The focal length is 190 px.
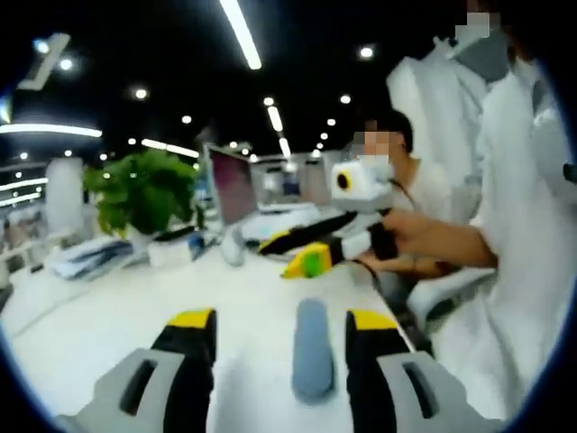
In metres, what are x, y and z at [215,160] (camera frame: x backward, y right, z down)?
(-0.467, -0.196, -0.166)

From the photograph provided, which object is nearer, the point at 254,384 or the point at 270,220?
the point at 254,384

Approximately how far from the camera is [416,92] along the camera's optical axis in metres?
1.552

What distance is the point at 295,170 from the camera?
546.4 cm

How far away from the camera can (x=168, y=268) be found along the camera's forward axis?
0.325 meters

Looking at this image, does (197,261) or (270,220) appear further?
(270,220)

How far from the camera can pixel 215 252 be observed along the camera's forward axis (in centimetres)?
42.5

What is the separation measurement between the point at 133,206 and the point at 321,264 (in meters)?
0.366

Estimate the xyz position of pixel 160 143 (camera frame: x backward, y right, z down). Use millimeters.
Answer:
(-4050, -3464, -2130)

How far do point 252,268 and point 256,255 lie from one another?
66 millimetres

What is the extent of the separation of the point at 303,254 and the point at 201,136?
1.897 meters

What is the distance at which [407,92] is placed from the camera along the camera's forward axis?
5.825 feet

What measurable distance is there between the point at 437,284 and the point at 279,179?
213.30 inches

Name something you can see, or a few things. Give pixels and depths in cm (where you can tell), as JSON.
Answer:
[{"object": "table", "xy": [108, 316]}, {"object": "laptop", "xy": [230, 185], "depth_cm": 54.4}, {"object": "plant", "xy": [144, 189], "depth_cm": 30.5}, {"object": "punch", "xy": [312, 347], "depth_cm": 9.4}]

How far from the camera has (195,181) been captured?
0.462 m

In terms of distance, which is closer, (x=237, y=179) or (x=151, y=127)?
(x=237, y=179)

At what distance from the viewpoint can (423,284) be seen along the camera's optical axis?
323 mm

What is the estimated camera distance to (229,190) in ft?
1.741
